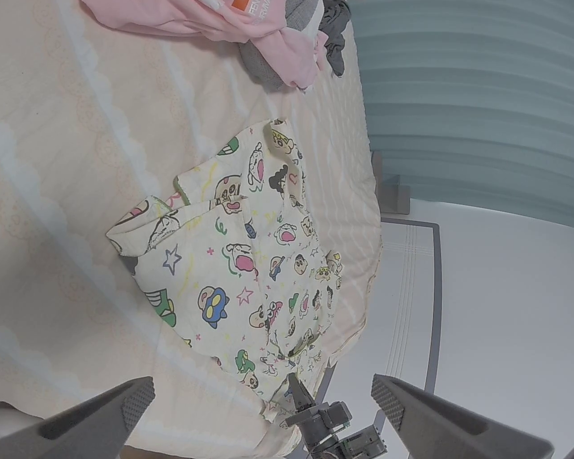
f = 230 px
1. Estimate the extra distance from the camera to point (433, 115) compared with point (100, 384). Answer in mm. Use a full sentence.
Behind point (100, 384), at a greater camera distance, sits point (433, 115), by 1127mm.
2. Is point (144, 356) farther from the camera than point (250, 78)?
no
3. How far from the camera would you say point (218, 449) is, in mm? Use a full sentence.
The camera's distance to point (218, 449) comes out to 259mm.
4. Is point (443, 150) nearer than 3000mm to the camera or not?
yes
